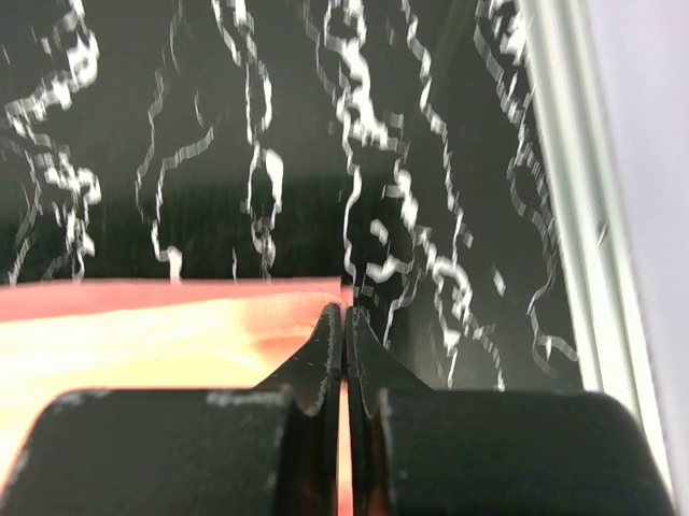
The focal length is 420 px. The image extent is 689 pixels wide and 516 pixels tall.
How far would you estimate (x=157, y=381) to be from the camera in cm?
18.1

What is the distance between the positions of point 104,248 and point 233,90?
110 mm

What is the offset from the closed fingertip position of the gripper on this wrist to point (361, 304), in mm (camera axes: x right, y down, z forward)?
(8, 3, 72)

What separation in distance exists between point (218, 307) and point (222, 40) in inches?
6.36

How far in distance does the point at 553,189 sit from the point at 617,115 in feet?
0.184

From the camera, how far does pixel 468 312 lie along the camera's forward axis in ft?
0.729

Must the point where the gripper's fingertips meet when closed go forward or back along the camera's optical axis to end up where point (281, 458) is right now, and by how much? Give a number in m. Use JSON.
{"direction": "back", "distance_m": 0.114}

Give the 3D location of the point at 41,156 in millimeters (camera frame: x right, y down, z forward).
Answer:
(-166, -58, 226)

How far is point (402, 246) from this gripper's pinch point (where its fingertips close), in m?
0.086

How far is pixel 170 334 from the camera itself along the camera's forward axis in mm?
169

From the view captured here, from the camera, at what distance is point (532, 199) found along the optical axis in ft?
0.754

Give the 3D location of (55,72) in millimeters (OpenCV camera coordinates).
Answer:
(-162, -105, 231)

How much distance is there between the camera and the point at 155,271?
0.221m

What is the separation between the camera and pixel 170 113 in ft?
0.755

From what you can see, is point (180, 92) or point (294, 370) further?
point (180, 92)

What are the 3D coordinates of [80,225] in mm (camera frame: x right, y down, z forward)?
(-143, -20, 222)

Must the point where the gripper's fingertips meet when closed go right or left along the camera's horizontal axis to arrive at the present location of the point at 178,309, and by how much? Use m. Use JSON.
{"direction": "left", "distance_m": 0.066}

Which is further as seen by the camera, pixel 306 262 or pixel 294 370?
pixel 306 262

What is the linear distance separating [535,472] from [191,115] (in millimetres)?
243

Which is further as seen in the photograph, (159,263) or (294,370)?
(159,263)

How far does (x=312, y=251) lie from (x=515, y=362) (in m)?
0.121

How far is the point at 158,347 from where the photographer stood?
0.173 meters

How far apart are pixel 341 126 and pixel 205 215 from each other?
0.290 feet

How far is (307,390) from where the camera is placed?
0.258ft

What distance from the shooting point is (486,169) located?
23.1 cm
